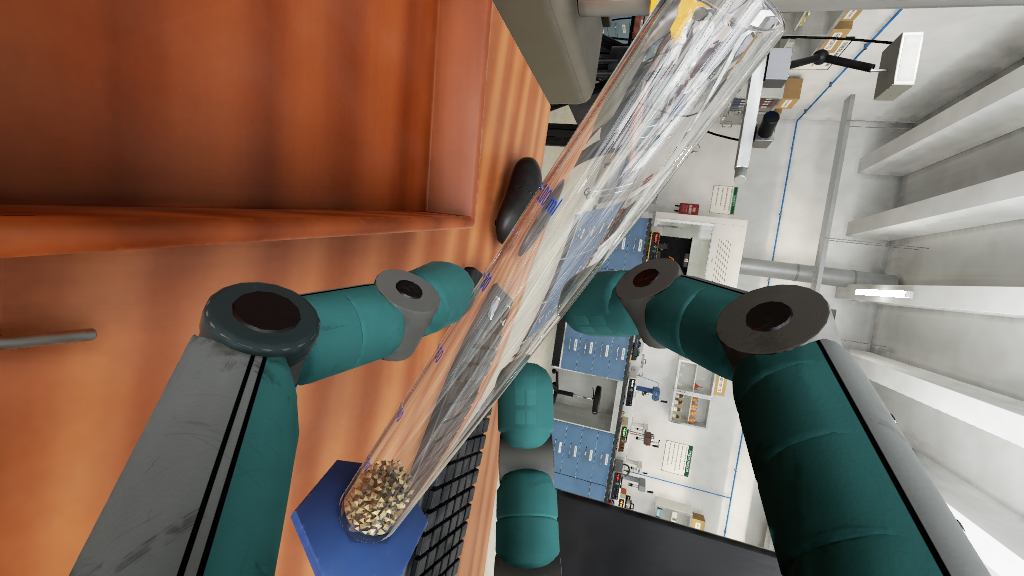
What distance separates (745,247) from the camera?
684.0cm

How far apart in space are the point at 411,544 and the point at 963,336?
645.0cm

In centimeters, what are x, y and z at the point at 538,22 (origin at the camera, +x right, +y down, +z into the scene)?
(3.4, -33.7, 56.1)

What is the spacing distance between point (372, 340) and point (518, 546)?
3.36 inches

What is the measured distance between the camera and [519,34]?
1.959 ft

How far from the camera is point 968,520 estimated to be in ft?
11.250

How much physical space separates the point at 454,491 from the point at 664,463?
773.2cm

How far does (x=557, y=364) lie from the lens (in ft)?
16.876

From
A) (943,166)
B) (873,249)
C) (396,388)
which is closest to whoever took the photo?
(396,388)

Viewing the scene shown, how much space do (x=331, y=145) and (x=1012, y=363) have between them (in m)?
5.918

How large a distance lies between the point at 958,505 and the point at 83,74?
5535 mm

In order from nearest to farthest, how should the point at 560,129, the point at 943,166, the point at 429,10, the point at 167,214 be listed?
the point at 167,214
the point at 429,10
the point at 560,129
the point at 943,166

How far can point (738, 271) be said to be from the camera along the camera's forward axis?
6137 millimetres

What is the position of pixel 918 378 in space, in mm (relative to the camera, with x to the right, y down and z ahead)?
(3954, 880, 4300)

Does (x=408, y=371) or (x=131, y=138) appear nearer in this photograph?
(x=131, y=138)

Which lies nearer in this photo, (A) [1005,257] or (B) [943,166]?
(A) [1005,257]

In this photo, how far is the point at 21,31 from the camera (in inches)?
4.46

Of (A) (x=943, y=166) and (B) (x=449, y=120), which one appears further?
(A) (x=943, y=166)

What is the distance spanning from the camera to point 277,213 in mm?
175

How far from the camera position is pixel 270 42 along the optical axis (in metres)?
0.182

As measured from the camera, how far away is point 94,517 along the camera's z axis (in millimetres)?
154

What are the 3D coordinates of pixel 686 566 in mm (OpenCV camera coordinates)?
(105, 167, 266)

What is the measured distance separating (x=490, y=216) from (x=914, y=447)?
6809 mm
